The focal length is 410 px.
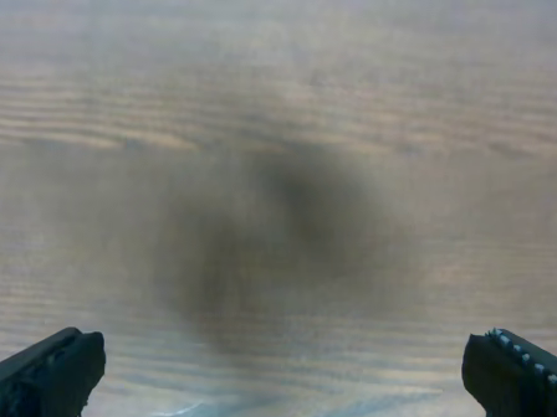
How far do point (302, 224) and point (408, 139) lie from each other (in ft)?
0.386

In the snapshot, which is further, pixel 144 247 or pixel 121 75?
pixel 121 75

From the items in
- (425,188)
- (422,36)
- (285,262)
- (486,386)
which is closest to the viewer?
(486,386)

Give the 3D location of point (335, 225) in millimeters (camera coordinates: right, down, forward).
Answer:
(43, 13, 303)

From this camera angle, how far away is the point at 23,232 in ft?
0.968

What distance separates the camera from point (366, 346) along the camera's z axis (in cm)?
26.9

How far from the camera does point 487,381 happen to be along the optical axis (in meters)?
0.089

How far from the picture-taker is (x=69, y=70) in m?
0.354

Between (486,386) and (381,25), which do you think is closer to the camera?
(486,386)

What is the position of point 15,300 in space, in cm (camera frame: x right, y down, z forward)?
(-17.9, 6.3, 27.6)

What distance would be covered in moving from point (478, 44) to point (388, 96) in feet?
0.370

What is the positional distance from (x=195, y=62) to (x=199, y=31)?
0.037 meters

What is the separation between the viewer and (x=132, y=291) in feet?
0.919

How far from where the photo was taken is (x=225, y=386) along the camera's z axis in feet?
0.846

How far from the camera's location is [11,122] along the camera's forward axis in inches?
13.05

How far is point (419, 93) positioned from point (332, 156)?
0.341 ft

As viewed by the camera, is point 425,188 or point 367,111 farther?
point 367,111

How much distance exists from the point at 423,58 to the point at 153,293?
307 mm

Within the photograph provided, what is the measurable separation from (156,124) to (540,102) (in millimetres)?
335

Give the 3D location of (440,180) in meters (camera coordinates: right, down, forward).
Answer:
(0.130, -0.022, 0.319)

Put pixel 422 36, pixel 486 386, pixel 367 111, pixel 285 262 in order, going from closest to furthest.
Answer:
pixel 486 386 → pixel 285 262 → pixel 367 111 → pixel 422 36

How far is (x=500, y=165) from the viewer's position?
326 mm

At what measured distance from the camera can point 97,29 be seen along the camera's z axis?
1.221 feet
